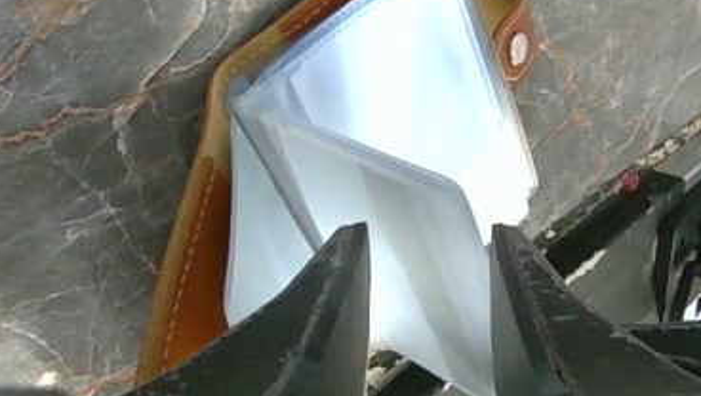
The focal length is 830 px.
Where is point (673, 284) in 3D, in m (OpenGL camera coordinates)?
(0.166, -0.045, -0.413)

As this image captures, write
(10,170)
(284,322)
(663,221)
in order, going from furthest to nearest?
(663,221) > (10,170) > (284,322)

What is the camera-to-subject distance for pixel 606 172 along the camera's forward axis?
343 millimetres

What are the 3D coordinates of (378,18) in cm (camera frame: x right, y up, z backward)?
(0.7, 4.3, -19.6)

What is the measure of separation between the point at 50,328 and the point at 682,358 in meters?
0.133

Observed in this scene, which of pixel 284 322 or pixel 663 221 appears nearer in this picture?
pixel 284 322

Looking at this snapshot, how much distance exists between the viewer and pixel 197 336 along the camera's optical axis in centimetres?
19.2

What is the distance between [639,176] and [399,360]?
0.490 ft

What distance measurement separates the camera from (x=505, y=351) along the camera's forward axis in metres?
0.111

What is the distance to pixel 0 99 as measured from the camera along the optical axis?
0.157m

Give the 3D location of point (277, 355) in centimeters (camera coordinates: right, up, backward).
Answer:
(-0.7, -1.7, -9.0)

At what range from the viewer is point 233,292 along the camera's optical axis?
190mm

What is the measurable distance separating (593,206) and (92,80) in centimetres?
23.7

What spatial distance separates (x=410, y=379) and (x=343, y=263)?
18.8 cm

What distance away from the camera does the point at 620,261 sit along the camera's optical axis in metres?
0.376

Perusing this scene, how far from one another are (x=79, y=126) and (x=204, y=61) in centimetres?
3.1

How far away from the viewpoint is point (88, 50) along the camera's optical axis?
0.541 ft

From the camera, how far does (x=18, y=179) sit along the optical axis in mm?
165

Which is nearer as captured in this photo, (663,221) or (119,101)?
(119,101)

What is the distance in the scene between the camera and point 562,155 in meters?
0.311

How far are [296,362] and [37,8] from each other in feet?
0.326

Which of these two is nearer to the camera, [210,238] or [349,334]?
[349,334]

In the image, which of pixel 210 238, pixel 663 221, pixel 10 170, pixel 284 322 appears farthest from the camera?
pixel 663 221
